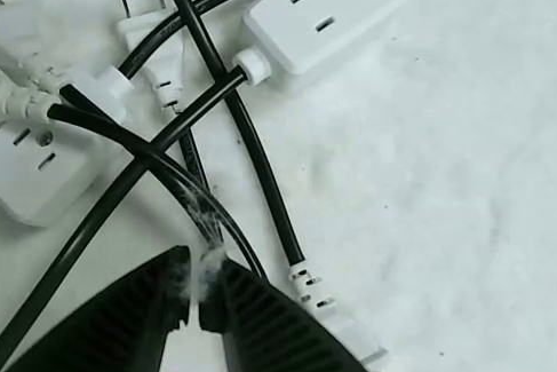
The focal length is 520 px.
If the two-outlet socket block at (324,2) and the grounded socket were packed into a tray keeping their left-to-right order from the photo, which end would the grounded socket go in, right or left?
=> left
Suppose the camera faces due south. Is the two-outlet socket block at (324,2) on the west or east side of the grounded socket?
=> west
